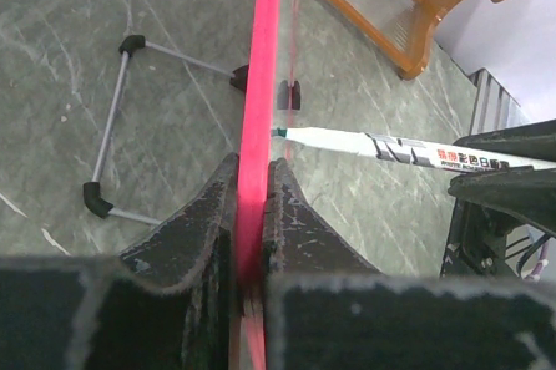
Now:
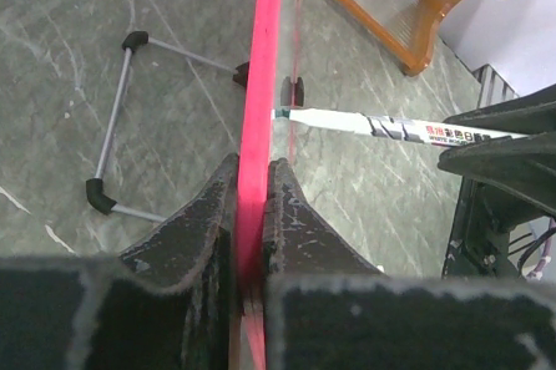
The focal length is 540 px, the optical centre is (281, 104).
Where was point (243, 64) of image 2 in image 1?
[240, 67]
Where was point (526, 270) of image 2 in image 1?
[524, 274]
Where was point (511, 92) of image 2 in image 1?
[507, 96]
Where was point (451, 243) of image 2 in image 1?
[449, 246]
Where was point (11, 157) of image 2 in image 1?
[8, 160]
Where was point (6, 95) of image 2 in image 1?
[3, 98]
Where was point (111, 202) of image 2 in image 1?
[108, 205]
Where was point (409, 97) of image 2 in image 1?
[406, 101]
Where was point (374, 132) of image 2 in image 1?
moved
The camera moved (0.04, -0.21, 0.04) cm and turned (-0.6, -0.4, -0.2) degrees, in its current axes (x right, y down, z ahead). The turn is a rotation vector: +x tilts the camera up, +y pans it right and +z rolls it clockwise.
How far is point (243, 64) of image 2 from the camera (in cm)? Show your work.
In image 1: (240, 67)
Lens distortion: small
With the camera's turn undone = (240, 67) rotated by (0.6, 0.4, 0.2) degrees = (244, 61)
Shift in y = 61 - 64 = -3 px, too small to triangulate
Estimated depth ≈ 50.8 cm
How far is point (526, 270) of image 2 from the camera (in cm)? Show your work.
In image 1: (524, 274)
Lens distortion: small
With the camera's turn undone = (524, 274) rotated by (0.6, 0.4, 0.2) degrees = (527, 269)
Shift in x = 527 - 526 = 1 px, too small to triangulate
Estimated depth ≈ 65.0 cm
